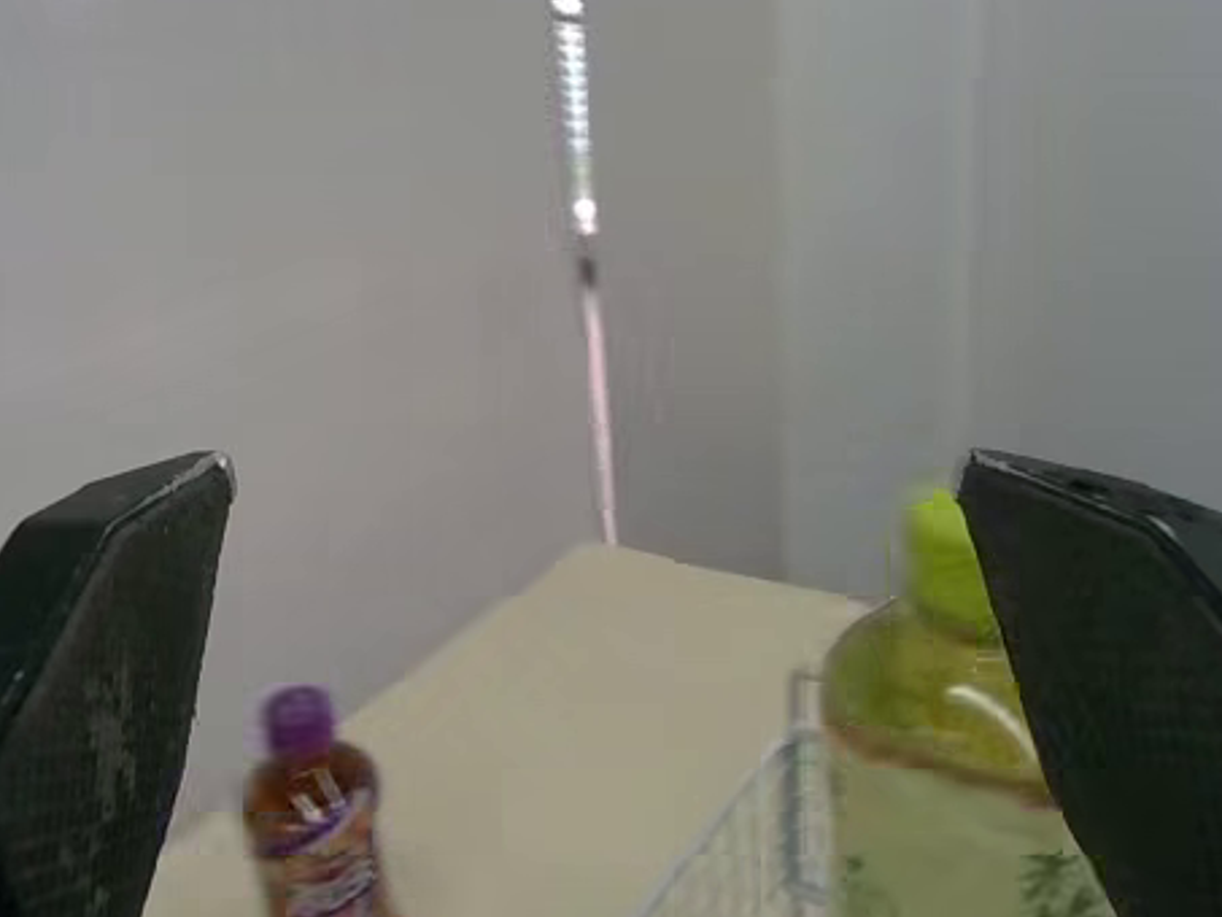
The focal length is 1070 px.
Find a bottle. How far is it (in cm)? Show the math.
Position in the image: (314, 786)
Edge pixels: (259, 868), (376, 849)
Size in the image = √((376 - 259)² + (868 - 849)²) = 119 px
Actual size ≈ 4.6 cm
Distance from the camera = focal length × actual size / size in the image = 1070 × 4.6 / 119 = 41.4 cm
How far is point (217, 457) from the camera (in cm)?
9.8
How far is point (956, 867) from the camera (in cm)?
20.0
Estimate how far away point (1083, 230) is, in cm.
82.3
